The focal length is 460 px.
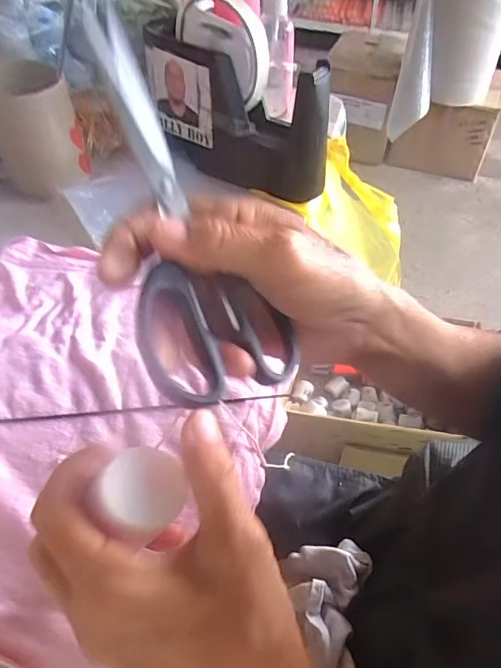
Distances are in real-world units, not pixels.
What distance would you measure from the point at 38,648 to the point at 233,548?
12.9cm

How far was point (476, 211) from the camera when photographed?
5.860 ft

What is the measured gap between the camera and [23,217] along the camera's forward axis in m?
0.471

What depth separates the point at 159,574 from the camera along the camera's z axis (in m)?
0.149

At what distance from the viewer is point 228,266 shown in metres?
0.203

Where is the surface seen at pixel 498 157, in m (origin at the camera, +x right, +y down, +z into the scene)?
(1.021, -0.681, 1.961)

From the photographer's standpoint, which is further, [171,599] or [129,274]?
[129,274]

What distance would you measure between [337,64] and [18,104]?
1681mm

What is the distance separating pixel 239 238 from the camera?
0.201m

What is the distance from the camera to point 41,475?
0.271m

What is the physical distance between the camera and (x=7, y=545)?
0.239 metres

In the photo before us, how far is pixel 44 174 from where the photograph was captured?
48.3 cm

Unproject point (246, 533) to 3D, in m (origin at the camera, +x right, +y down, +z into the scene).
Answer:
(-0.001, 0.076, 0.159)

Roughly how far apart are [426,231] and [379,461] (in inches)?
48.98

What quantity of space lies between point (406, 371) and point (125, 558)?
0.184m

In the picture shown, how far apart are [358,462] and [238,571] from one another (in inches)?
24.31

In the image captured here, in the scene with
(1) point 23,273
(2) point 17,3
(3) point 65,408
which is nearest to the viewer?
(3) point 65,408

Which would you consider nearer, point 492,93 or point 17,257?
point 17,257

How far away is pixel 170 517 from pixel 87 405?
0.157 m

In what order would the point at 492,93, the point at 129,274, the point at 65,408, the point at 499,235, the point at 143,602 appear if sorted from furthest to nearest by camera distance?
the point at 492,93
the point at 499,235
the point at 65,408
the point at 129,274
the point at 143,602

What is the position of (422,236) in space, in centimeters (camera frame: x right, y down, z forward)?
(63.2, -32.4, 170.4)

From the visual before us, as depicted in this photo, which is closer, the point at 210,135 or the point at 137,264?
the point at 137,264

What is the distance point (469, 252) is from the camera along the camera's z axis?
1630 millimetres
